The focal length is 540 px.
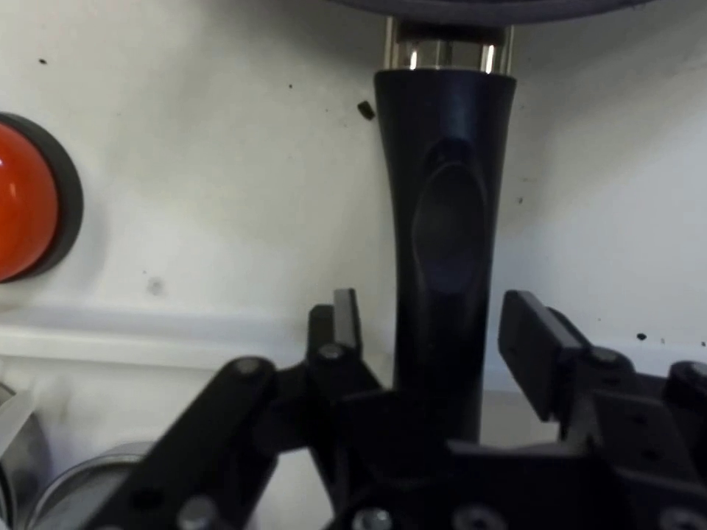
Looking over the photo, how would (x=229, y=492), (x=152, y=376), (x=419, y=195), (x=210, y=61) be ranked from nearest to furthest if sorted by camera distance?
(x=229, y=492), (x=419, y=195), (x=210, y=61), (x=152, y=376)

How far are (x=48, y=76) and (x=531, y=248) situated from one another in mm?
208

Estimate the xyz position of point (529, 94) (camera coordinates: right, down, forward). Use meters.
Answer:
(0.068, -0.066, 0.213)

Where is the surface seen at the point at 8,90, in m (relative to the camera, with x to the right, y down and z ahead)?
(-0.140, -0.071, 0.214)

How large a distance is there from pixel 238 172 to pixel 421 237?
9.8cm

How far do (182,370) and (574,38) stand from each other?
0.682 feet

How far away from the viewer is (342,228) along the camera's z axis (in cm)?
22.3

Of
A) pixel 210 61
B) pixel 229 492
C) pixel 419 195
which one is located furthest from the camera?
pixel 210 61

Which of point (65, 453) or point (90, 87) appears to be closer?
point (90, 87)

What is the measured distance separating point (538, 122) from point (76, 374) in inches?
8.75

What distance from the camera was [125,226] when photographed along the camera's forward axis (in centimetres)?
22.3

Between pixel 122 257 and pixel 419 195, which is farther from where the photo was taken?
pixel 122 257

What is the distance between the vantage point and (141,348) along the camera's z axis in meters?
0.216

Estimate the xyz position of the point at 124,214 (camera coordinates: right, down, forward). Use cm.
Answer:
(-9.6, -2.1, 22.2)

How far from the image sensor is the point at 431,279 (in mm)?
156

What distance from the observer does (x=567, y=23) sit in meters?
0.208

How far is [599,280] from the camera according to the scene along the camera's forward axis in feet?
0.738

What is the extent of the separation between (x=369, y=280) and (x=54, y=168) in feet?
0.438

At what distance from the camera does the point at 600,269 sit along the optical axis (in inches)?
8.83

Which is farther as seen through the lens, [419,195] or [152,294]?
[152,294]

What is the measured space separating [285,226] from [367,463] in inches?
5.74

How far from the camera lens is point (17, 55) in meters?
0.212

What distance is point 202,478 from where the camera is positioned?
0.085 m
